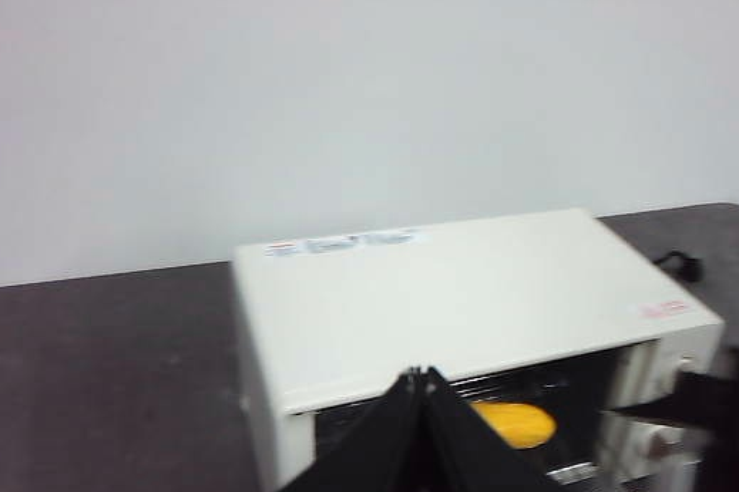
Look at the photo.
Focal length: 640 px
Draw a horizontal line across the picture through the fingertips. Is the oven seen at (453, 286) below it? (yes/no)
No
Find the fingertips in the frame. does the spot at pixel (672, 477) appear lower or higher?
Lower
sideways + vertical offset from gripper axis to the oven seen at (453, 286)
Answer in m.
0.026 m to the right, 0.137 m down
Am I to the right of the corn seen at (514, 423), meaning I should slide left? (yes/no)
No
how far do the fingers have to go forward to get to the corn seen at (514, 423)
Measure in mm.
341 mm
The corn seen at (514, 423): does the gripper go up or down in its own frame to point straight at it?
Down
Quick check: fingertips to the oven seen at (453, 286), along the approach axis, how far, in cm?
38.5 cm
